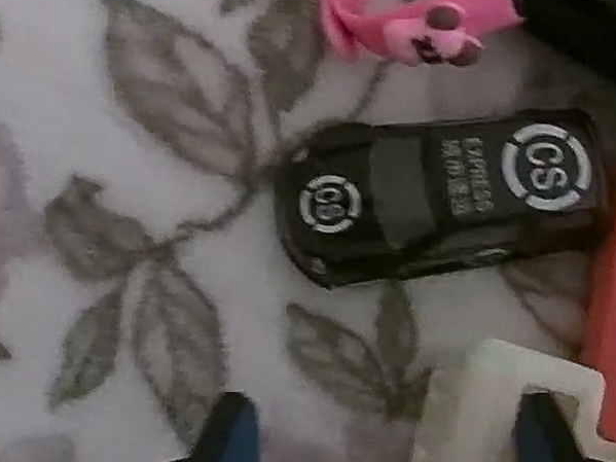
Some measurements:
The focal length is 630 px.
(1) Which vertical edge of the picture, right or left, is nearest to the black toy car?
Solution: Right
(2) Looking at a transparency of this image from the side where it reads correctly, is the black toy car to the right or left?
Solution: Right
